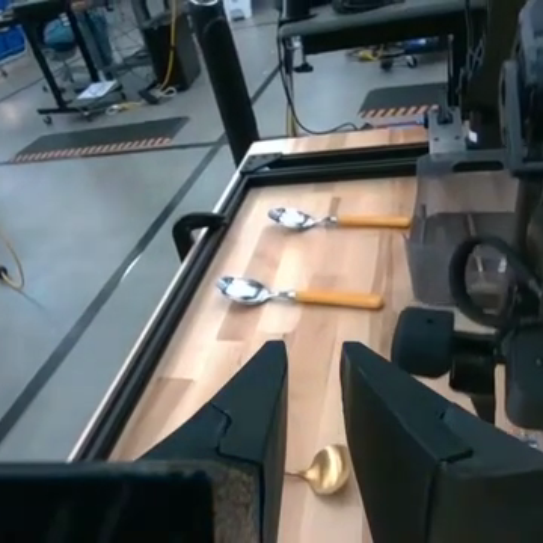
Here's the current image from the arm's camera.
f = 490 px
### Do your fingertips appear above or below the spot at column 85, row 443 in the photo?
In the photo, the fingertips are above the spot at column 85, row 443.

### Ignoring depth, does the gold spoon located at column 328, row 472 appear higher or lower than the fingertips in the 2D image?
In the 2D image, the gold spoon located at column 328, row 472 appears lower than the fingertips.

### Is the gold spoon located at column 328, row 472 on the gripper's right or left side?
That's right.

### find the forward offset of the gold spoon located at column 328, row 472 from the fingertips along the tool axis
That'd be 7.9 inches.

